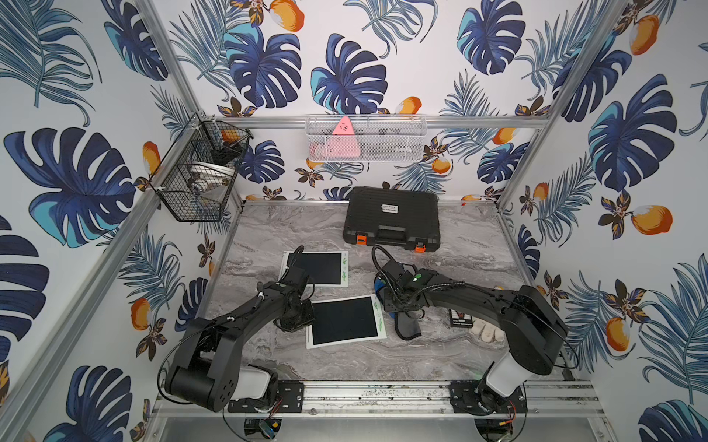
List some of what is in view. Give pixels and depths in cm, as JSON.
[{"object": "black wire basket", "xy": [196, 181], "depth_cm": 84.9}, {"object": "black plastic tool case", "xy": [384, 216], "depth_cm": 110.9}]
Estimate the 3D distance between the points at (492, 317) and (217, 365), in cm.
47.3
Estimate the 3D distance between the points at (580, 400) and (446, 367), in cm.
36.4
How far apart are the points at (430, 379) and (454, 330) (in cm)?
17.3
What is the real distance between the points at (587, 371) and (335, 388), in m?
0.73
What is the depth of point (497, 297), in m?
0.50
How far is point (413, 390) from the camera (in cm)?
77.7
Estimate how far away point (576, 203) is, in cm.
84.2
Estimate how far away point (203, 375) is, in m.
0.43
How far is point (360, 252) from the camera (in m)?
1.07
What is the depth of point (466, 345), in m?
0.85
